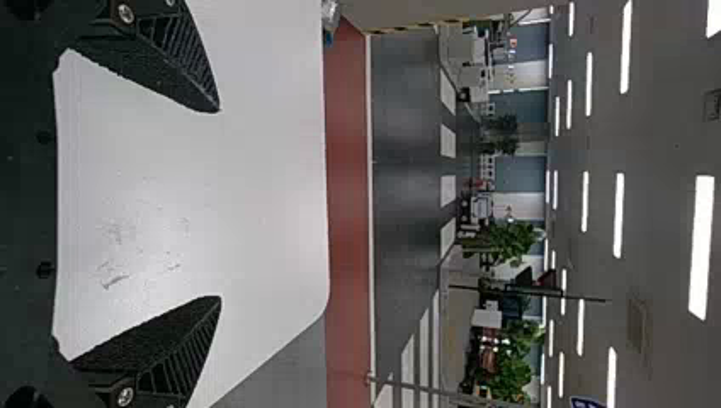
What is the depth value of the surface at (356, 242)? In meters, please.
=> The surface at (356, 242) has a depth from the camera of 2.85 metres.
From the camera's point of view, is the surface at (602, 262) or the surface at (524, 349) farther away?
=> Of the surface at (524, 349) and the surface at (602, 262), the more distant from the viewpoint is the surface at (524, 349).
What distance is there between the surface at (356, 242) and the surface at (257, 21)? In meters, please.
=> The surface at (356, 242) and the surface at (257, 21) sit about 2.51 metres from each other.
